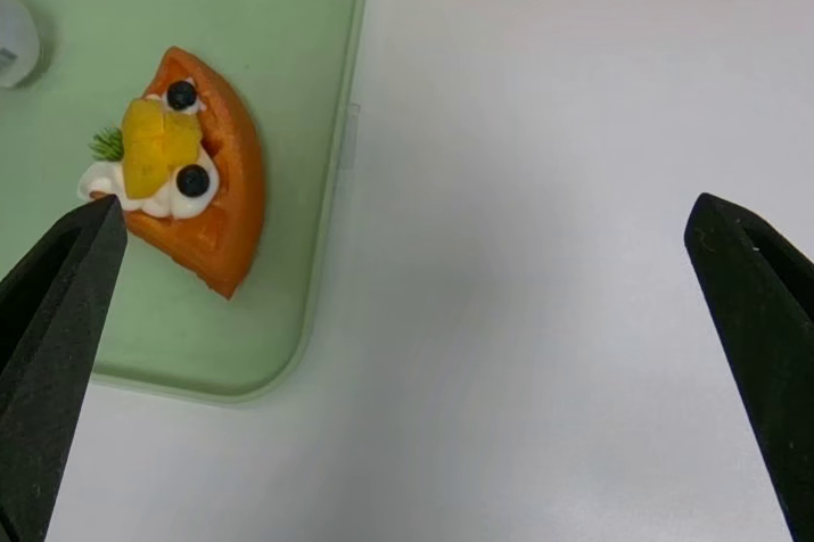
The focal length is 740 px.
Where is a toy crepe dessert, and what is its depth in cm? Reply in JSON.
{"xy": [179, 158], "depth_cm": 29.5}
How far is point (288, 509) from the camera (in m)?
0.307
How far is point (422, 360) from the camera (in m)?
0.308
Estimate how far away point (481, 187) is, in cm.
31.8
